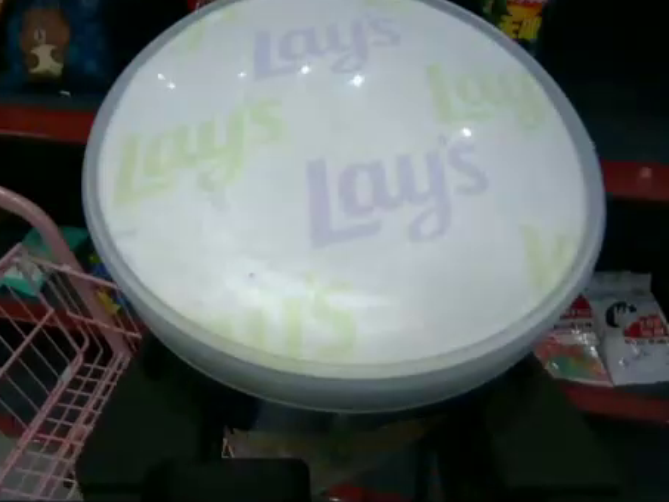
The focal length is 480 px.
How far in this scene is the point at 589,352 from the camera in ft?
2.91

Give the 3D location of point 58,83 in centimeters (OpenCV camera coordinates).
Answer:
(-39.2, -23.9, 64.5)

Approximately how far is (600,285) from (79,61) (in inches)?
38.57

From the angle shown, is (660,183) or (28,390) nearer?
(660,183)

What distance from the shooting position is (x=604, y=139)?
2.102 feet

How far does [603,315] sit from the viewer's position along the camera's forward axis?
3.079 feet

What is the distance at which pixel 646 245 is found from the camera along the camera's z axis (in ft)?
3.44

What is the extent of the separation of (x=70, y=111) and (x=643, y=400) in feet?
3.33

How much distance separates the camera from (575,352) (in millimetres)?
887

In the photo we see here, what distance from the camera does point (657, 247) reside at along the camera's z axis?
1049 millimetres

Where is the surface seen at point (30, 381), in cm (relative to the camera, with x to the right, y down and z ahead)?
(-76.5, 33.0, 113.2)

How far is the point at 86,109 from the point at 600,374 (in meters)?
0.92

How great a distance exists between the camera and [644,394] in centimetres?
87.4

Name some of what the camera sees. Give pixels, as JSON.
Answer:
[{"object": "white lid", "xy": [343, 186]}]

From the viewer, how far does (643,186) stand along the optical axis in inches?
23.93

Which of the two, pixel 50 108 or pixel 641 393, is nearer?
pixel 50 108

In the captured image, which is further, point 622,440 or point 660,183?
point 622,440

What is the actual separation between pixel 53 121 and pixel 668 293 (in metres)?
1.17
